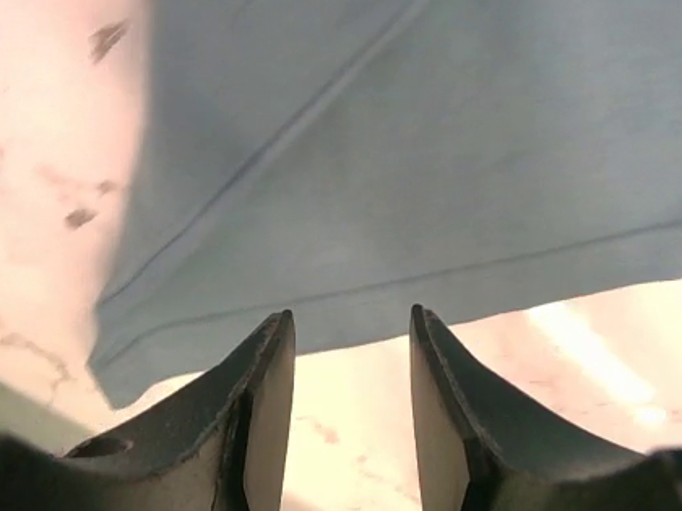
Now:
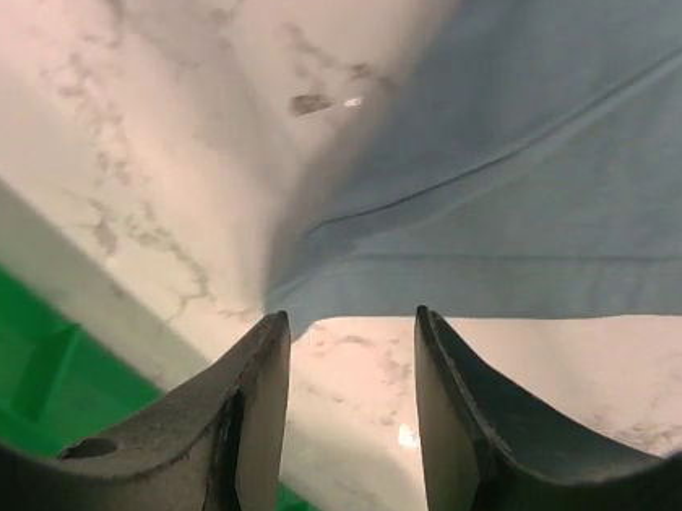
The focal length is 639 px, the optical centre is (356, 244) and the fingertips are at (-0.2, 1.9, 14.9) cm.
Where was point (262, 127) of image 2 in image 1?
[52, 242]
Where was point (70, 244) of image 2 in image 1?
out of view
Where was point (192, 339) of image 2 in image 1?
[73, 416]
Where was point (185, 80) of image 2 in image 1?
out of view
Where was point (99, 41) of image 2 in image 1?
out of view
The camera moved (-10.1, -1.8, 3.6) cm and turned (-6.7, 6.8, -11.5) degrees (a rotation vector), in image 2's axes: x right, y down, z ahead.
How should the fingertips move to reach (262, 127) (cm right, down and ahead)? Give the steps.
In image 1: (52, 242)
Lens distortion: small
Without the rotation = (52, 242) rotated by (6.7, -6.8, 11.5) degrees = (-37, 91)
Shift in x = -37 - 262 = -299 px
Pixels from centre = -37 - 356 = -393 px
Depth = (focal length * move right - pixels from centre * move ahead) / shift = (639 * (-10.1) - (-393) * 3.6) / (-299) = (-6453.9 - (-1414.8)) / (-299) = -5039.1 / (-299) = 16.9 cm
Right of the camera = (x - centre x) * depth / focal length = (262 - 356) * 16.9 / 639 = -2.5 cm
Down from the camera = (y - centre y) * depth / focal length = (127 - 244) * 16.9 / 639 = -3.1 cm
Offset = (right, down, depth) - fingertips = (-2.5, -3.1, 16.9) - (-0.2, 1.9, 14.9) = (-2.3, -5.0, 2.0) cm
Between the fingers? no
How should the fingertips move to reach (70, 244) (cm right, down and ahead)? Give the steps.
In image 1: out of view, so can't triangulate
Estimated depth ≈ 18.6 cm
Right of the camera = (x - centre x) * depth / focal length = (70 - 356) * 18.6 / 639 = -8.3 cm
Down from the camera = (y - centre y) * depth / focal length = (244 - 244) * 18.6 / 639 = 0.0 cm
Offset = (right, down, depth) - fingertips = (-8.3, 0.0, 18.6) - (-0.2, 1.9, 14.9) = (-8.1, -1.9, 3.7) cm
Between the fingers? no
